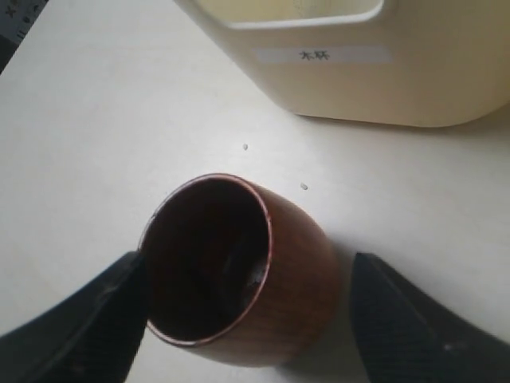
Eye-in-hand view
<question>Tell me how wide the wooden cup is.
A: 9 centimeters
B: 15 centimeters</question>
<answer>A</answer>
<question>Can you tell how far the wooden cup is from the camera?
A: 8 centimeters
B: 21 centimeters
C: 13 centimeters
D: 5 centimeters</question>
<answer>B</answer>
